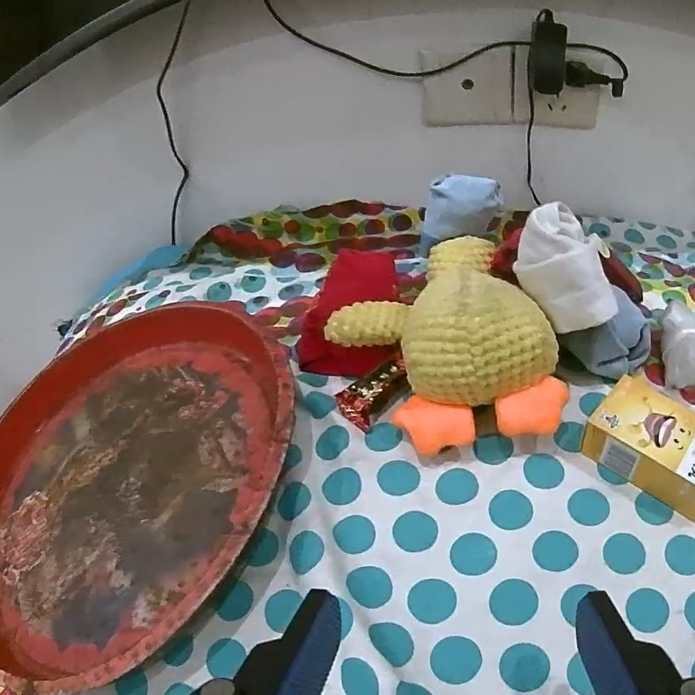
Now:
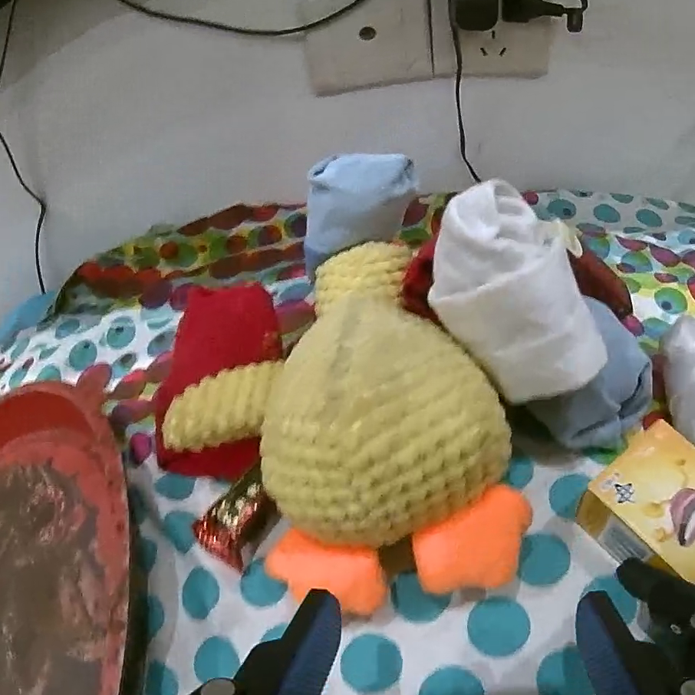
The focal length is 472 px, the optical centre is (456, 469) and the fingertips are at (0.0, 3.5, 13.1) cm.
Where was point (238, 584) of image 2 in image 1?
[363, 437]
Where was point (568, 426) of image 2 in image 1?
[593, 358]
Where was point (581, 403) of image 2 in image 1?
[602, 342]
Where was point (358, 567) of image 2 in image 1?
[459, 416]
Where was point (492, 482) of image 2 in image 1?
[547, 373]
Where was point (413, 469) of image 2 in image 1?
[505, 348]
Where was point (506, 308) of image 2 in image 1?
[560, 274]
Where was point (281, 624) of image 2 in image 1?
[397, 459]
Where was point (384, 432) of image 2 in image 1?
[492, 325]
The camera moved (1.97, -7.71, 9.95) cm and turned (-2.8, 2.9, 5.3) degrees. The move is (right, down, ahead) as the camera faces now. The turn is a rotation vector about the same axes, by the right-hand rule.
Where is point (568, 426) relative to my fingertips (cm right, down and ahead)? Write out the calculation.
Same point in image 1: (593, 358)
Lens distortion: too large to triangulate
Estimated depth ≈ 19.6 cm
Right of the camera = (x - centre x) · depth / focal length = (568 - 456) · 19.6 / 472 = 4.7 cm
Down from the camera = (y - centre y) · depth / focal length = (426 - 469) · 19.6 / 472 = -1.8 cm
From the fingertips = (right, down, depth) - fingertips = (4.7, -1.8, 19.6) - (0.0, 3.5, 13.1) = (4.7, -5.3, 6.5) cm
Is that point where the fingertips would close? no
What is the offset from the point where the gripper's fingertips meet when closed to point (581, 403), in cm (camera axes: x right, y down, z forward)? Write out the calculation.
Same point in image 1: (602, 342)
Lens distortion: too large to triangulate
Estimated depth ≈ 19.1 cm
Right of the camera ≈ 5.2 cm
Down from the camera ≈ -2.8 cm
From the fingertips = (right, down, depth) - fingertips = (5.2, -2.8, 19.1) - (0.0, 3.5, 13.1) = (5.2, -6.3, 6.0) cm
Is that point where the fingertips would close? no
